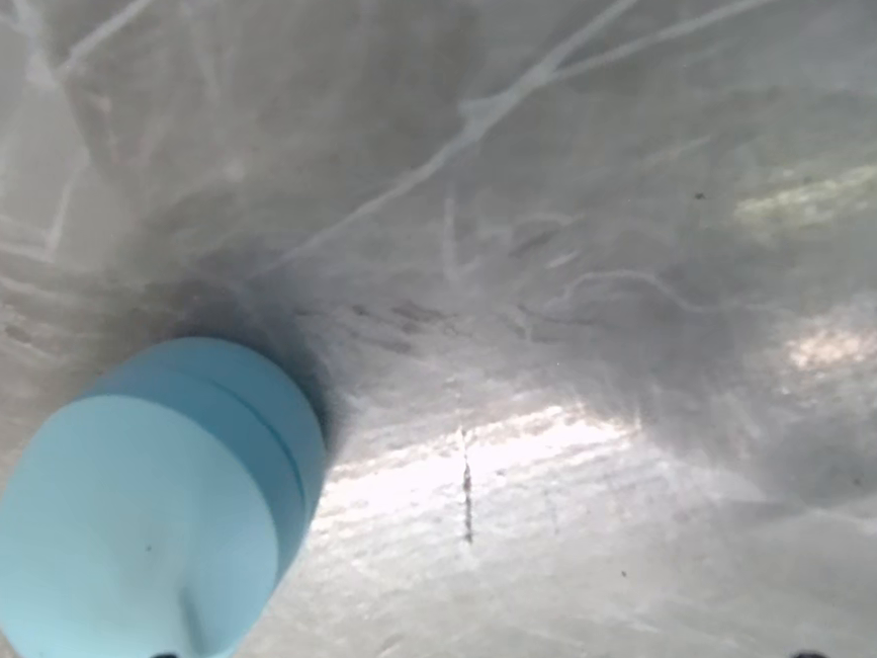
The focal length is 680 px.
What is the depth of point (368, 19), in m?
0.093
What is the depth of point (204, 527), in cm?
9.4
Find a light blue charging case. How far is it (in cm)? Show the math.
Pixel: (160, 499)
Opposite edges: (30, 443), (272, 589)
Size in pixels = sqrt((272 - 30)^2 + (589 - 443)^2) = 283 px
Physical size: about 3.8 cm
Distance = focal length * physical size / size in pixels = 680 * 3.8 / 283 = 9.1 cm
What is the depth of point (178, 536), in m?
0.096
